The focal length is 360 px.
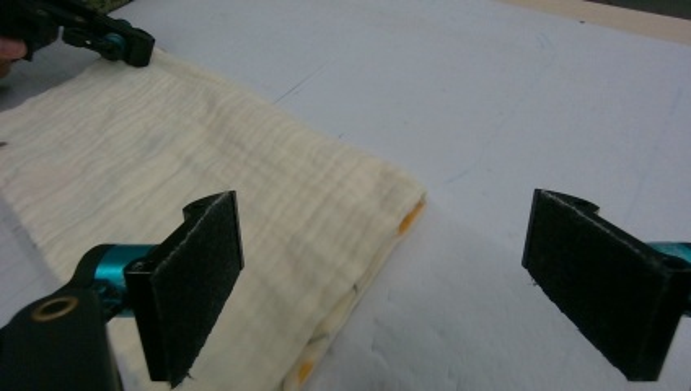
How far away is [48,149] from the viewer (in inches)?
9.39

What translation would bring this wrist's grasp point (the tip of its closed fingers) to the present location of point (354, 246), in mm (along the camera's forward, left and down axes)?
(53, 5, 18)

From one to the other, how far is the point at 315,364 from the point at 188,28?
32.0 cm

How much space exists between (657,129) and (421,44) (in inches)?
6.10

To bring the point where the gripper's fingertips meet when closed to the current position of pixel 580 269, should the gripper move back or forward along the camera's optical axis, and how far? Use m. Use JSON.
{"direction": "back", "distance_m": 0.034}

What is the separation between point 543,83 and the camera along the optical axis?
223mm

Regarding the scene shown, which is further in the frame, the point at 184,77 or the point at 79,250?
the point at 184,77

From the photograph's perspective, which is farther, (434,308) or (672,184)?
(672,184)

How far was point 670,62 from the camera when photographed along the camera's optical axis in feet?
0.725

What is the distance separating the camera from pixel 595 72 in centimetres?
22.3

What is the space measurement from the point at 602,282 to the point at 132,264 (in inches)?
3.65

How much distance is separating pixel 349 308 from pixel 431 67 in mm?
176

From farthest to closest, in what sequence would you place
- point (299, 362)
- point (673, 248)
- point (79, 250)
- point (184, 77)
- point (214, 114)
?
point (184, 77), point (214, 114), point (79, 250), point (299, 362), point (673, 248)

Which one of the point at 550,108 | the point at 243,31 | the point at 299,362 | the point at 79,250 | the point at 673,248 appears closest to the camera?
the point at 673,248

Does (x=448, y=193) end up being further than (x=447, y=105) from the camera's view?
No

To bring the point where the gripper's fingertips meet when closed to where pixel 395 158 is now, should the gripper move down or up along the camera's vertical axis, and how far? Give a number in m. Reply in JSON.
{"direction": "up", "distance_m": 0.027}

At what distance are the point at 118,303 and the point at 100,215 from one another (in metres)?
0.161

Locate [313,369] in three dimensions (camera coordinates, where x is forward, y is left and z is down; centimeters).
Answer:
(13.8, 1.2, 6.8)

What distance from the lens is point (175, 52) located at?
0.302 metres

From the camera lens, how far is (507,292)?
0.148m

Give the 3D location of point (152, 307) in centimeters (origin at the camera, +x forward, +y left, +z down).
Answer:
(6.2, 3.4, 2.0)

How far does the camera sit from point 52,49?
1.093 feet

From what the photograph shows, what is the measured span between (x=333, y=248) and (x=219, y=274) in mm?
83

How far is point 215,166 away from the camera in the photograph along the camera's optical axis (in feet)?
0.691

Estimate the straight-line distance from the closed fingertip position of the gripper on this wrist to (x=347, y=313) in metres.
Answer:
0.059

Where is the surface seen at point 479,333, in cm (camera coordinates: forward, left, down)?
(13.9, -5.3, 5.5)

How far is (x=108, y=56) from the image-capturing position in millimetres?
269
